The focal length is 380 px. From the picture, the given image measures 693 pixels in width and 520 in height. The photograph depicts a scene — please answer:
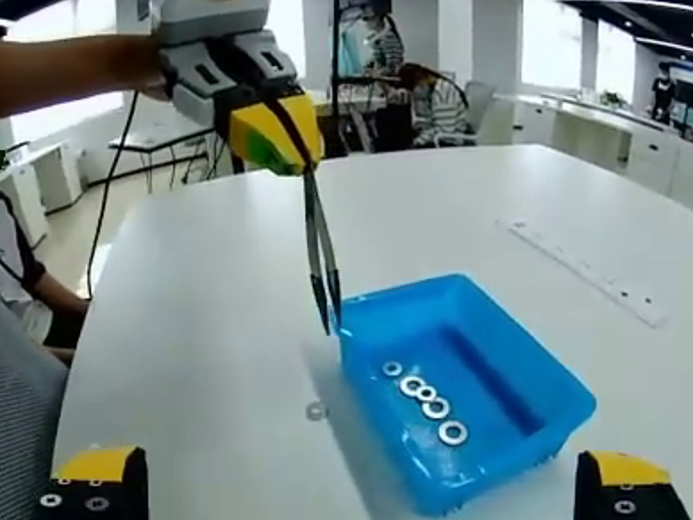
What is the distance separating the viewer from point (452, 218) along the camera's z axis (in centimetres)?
54.9

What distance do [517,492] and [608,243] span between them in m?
0.440

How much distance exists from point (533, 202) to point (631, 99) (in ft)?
21.485

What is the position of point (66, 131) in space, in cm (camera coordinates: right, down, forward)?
(-333.3, -159.1, 340.4)

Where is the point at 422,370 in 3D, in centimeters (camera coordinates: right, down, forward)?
(5.9, 8.7, 28.3)

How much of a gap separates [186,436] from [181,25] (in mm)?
277

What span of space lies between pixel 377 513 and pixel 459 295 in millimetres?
190

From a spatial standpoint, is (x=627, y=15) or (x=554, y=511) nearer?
(x=554, y=511)

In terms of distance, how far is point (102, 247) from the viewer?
229.5 centimetres

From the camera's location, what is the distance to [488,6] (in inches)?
131.79

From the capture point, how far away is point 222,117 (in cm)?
18.8

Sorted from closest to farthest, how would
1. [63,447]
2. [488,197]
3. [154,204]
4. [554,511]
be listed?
[554,511] → [63,447] → [488,197] → [154,204]

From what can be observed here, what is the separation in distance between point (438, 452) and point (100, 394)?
0.919 ft

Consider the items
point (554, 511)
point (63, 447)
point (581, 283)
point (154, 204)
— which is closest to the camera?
point (554, 511)

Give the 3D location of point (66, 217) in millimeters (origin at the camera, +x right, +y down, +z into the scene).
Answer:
(-2890, -497, 3111)

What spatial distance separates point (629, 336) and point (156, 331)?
0.477 meters

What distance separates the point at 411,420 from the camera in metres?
0.241

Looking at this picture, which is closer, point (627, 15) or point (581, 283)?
point (581, 283)

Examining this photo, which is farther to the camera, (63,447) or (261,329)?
(261,329)

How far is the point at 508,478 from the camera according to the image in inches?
7.47

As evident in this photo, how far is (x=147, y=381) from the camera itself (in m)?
0.282

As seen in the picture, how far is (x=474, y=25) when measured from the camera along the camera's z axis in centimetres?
343.0

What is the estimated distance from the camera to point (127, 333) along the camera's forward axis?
13.40 inches
